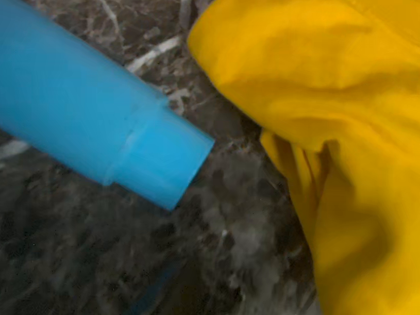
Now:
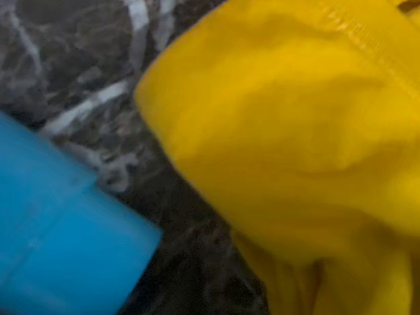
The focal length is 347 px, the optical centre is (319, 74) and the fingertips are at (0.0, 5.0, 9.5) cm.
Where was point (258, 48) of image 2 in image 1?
[274, 3]
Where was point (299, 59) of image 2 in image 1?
[305, 11]
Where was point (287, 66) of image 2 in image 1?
[297, 16]
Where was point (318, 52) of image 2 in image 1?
[319, 5]
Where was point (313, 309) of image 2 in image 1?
[324, 191]
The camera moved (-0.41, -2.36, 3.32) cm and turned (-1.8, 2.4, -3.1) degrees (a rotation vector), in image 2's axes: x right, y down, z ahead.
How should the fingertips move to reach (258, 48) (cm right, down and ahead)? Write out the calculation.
Match in image 1: (274, 3)
Lens distortion: small, but non-square pixels can throw off triangulation
Depth ≈ 9.9 cm
Right of the camera = (x - centre x) × depth / focal length = (258 - 319) × 9.9 / 347 = -1.7 cm
Down from the camera = (y - centre y) × depth / focal length = (48 - 74) × 9.9 / 347 = -0.7 cm
From the fingertips = (right, down, depth) - fingertips = (-1.7, -0.7, 9.9) - (0.0, 5.0, 9.5) = (-1.7, -5.7, 0.4) cm
Between the fingers? no
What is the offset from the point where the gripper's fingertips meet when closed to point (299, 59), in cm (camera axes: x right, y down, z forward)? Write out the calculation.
Match in image 1: (305, 11)
Lens distortion: small, but non-square pixels can throw off triangulation
Depth ≈ 10.3 cm
Right of the camera = (x - centre x) × depth / focal length = (299 - 319) × 10.3 / 347 = -0.6 cm
Down from the camera = (y - centre y) × depth / focal length = (59 - 74) × 10.3 / 347 = -0.4 cm
From the fingertips = (right, down, depth) - fingertips = (-0.6, -0.4, 10.3) - (0.0, 5.0, 9.5) = (-0.6, -5.4, 0.8) cm
Between the fingers? no
